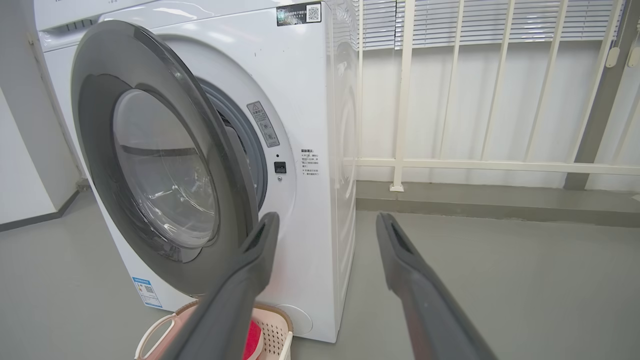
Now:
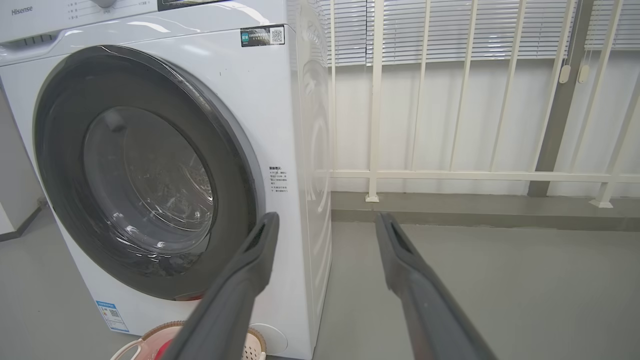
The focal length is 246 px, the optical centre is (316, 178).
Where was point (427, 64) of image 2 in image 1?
[460, 47]
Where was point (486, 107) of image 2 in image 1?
[524, 93]
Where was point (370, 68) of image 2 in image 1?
[399, 52]
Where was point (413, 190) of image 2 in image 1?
[439, 180]
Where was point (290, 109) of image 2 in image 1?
[323, 91]
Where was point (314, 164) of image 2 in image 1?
[343, 150]
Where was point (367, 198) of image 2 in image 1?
[391, 187]
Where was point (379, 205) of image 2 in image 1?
[404, 194]
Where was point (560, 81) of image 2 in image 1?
[607, 65]
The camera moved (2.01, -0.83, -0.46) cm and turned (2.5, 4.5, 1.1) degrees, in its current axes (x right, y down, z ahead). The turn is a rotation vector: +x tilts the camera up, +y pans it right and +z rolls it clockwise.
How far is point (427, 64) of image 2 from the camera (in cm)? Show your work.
In image 1: (460, 47)
Lens distortion: small
Without the rotation = (460, 47) rotated by (-2.5, -4.5, -1.1) degrees = (430, 63)
Shift in x = 430 − 427 = 3 px, too small to triangulate
Depth ≈ 109.4 cm
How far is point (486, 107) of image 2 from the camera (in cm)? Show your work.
In image 1: (524, 93)
Lens distortion: too large to triangulate
Depth ≈ 111.7 cm
